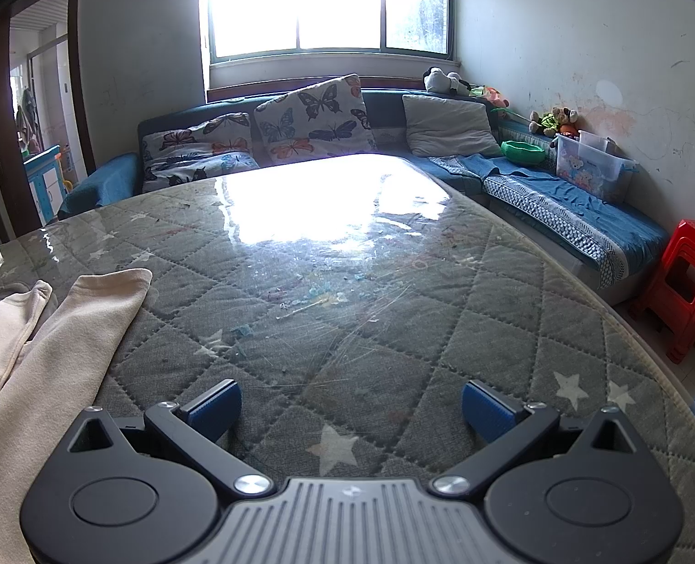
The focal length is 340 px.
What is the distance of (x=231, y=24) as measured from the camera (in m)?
1.969

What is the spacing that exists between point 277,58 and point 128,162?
55.75 inches

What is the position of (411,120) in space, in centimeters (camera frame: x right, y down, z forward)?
(38.9, -99.9, 189.4)

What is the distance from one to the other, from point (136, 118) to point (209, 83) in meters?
0.751

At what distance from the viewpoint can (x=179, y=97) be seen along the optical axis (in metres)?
1.607

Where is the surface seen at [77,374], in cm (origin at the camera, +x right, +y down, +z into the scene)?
(-19.5, 6.2, 18.0)

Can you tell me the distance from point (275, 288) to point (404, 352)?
0.116 meters

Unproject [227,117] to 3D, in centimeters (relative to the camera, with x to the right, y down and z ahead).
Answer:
(-65.0, -90.4, 160.7)

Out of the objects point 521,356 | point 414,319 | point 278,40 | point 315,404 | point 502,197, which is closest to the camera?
point 315,404

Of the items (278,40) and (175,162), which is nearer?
(175,162)

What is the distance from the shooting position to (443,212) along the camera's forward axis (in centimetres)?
38.4

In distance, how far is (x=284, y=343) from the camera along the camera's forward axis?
217 millimetres

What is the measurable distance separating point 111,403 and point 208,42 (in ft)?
8.848

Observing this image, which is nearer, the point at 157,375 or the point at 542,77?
the point at 157,375

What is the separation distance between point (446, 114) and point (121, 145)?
200.2 cm

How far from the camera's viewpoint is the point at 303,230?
0.348 metres

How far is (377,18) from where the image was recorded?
2217 millimetres

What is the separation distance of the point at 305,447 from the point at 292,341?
0.079 meters

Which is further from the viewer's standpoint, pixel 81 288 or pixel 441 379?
pixel 81 288

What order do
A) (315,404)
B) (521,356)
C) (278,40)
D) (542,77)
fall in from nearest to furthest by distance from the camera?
(315,404) < (521,356) < (542,77) < (278,40)

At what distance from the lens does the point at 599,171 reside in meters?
1.305

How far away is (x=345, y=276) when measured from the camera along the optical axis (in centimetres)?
27.8

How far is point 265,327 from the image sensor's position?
230 millimetres
